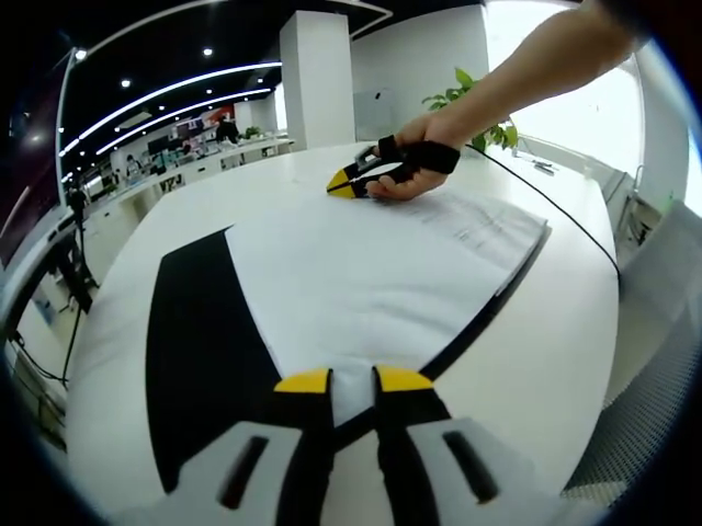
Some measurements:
Q: From the camera, how far is the surface at column 414, row 202? Reply in plain English.
A: Close to 12.1 in.
Q: From the camera, how far is the surface at column 195, row 399? Reply in plain English.
A: Close to 4.0 in.
Q: From the camera, how far is the surface at column 302, row 351? Reply in plain English.
A: Close to 5.3 in.
